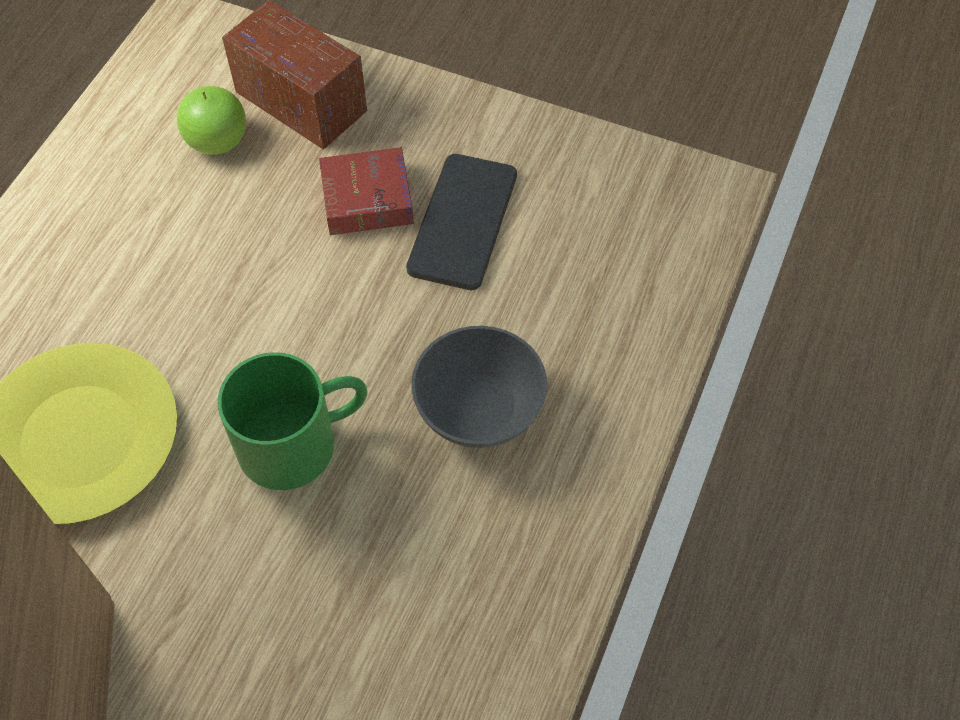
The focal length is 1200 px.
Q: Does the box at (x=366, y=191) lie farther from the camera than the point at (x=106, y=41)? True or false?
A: false
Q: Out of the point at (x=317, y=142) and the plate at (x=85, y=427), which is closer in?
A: the plate at (x=85, y=427)
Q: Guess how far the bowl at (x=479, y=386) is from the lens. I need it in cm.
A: 107.0 centimetres
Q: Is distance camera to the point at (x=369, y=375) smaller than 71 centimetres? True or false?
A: false
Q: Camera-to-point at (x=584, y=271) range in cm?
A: 113.8 centimetres
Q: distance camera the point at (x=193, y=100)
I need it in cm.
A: 116.8 centimetres
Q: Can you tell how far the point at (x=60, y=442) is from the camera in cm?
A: 104.3 centimetres
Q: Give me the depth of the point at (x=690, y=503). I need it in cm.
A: 74.2 centimetres
